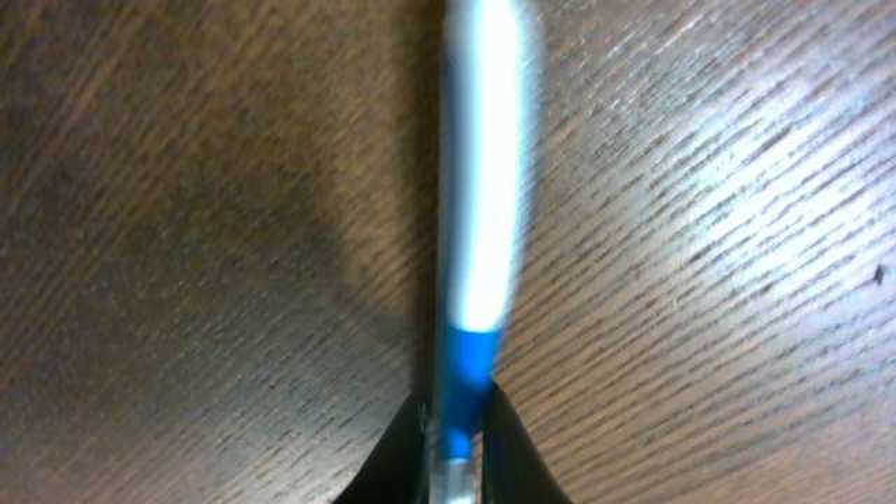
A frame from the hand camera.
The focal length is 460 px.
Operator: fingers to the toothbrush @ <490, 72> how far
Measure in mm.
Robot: 68mm
